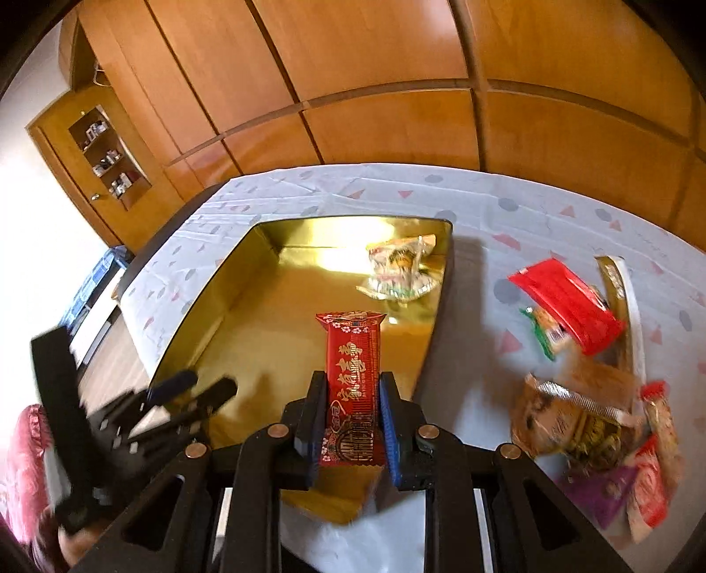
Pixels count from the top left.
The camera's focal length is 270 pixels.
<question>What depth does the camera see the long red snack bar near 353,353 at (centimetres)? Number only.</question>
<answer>12.2</answer>
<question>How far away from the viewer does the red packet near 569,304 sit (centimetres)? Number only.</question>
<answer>18.6</answer>
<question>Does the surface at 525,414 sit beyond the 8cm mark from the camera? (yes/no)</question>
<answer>Yes.</answer>
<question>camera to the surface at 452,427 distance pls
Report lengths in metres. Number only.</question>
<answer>0.193</answer>
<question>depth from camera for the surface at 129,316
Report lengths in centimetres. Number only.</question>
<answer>50.1</answer>
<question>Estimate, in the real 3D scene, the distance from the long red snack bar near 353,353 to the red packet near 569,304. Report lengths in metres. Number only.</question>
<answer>0.206</answer>
